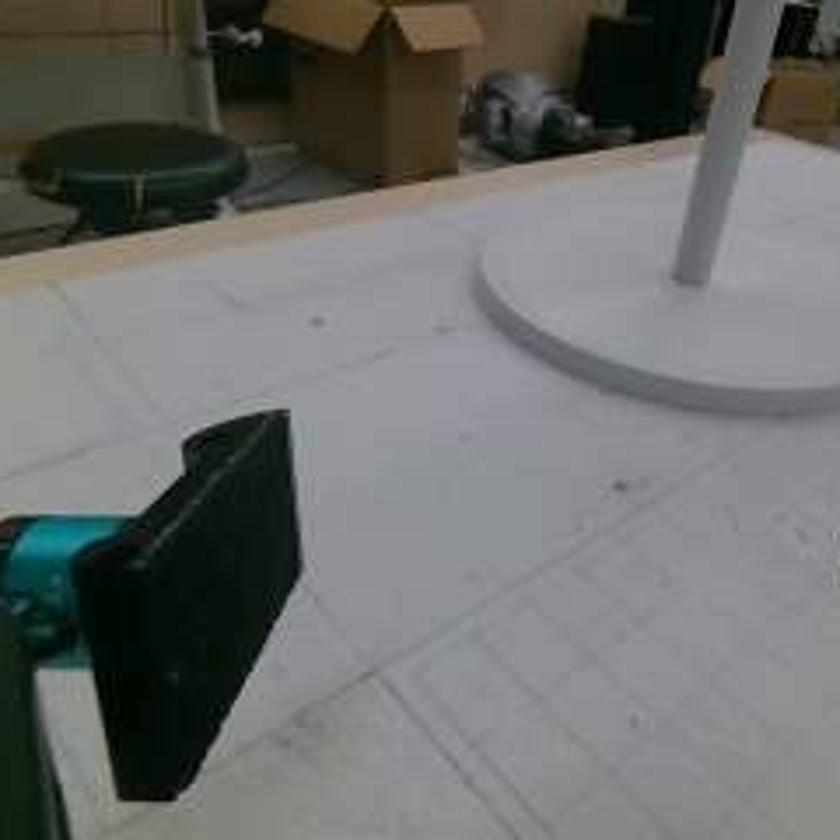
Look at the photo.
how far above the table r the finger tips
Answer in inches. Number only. 3.6
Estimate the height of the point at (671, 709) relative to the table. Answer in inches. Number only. 0.0
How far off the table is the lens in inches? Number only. 6.3
